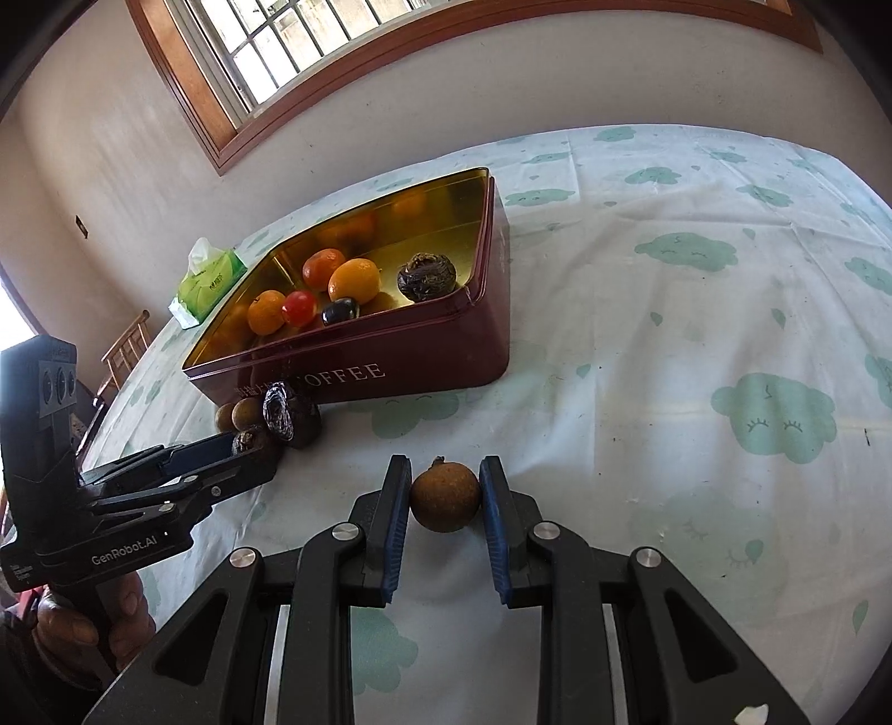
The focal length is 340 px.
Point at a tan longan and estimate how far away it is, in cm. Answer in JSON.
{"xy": [444, 493], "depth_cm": 10.7}
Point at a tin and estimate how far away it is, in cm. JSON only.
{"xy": [423, 357], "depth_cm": 15.2}
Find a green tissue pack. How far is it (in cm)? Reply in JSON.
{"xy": [209, 281], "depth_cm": 44.1}
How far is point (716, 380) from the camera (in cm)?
11.2
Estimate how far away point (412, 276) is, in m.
0.205
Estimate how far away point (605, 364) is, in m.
0.140
